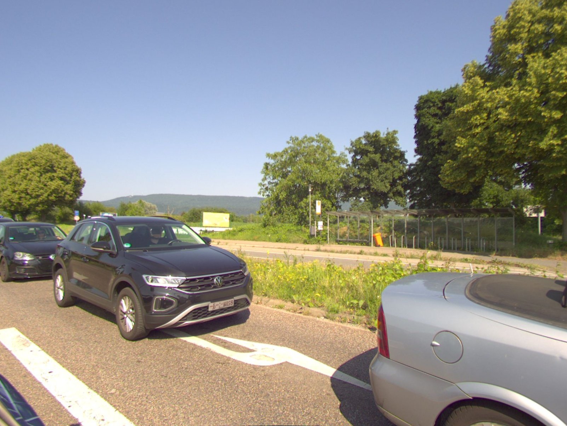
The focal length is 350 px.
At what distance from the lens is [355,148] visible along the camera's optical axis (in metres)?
33.4

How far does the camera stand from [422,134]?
29892 millimetres

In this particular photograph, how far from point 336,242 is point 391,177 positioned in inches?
313

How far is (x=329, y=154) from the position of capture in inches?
1352

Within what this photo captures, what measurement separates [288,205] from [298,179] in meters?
2.89

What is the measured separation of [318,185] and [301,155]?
11.2 feet

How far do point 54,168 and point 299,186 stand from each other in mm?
56625

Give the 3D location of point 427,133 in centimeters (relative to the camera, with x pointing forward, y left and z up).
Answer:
(2947, -1208, 645)

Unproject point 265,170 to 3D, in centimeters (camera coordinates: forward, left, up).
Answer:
(3927, 200, 460)

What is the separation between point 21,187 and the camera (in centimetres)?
6452

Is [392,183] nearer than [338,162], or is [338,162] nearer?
[392,183]

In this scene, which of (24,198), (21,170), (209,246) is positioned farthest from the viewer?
(21,170)

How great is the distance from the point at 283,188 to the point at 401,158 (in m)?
11.3

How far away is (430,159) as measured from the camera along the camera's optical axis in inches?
1150

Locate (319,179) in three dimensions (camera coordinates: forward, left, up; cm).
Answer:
(3313, -343, 305)

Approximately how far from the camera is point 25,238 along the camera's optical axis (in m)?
11.1

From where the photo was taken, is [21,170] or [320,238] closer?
[320,238]

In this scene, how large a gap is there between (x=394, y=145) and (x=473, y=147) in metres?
13.3

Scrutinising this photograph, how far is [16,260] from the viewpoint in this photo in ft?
27.8

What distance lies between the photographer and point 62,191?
68.4 metres

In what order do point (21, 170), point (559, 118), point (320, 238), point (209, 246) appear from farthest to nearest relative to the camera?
point (21, 170) → point (320, 238) → point (559, 118) → point (209, 246)

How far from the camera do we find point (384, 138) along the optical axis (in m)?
31.8
